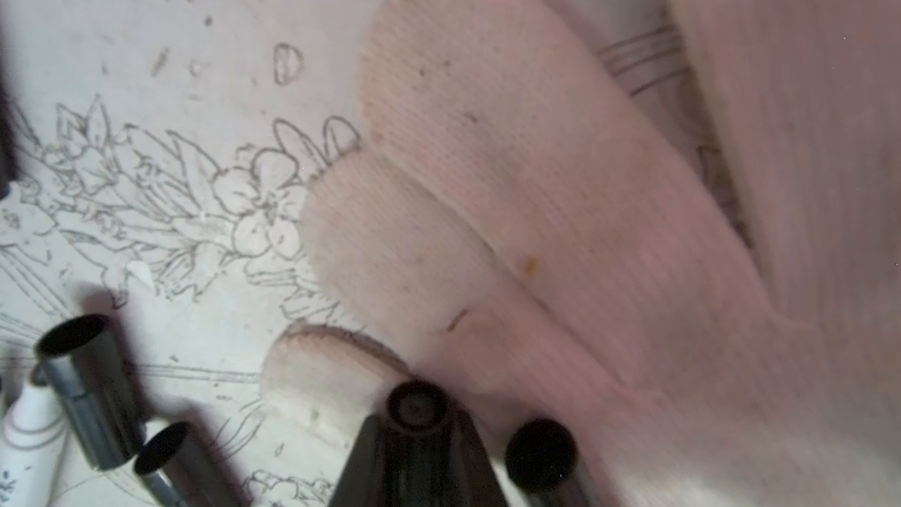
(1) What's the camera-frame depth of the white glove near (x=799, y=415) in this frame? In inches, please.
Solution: ~3.1 inches.
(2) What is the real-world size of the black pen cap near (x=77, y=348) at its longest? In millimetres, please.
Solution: ~35 millimetres.
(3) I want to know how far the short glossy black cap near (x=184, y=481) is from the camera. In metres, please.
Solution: ~0.105 metres.
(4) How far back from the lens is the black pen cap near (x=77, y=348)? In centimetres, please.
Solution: ~9.2 centimetres.
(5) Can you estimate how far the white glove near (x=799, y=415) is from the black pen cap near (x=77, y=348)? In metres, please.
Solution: ~0.142 metres.
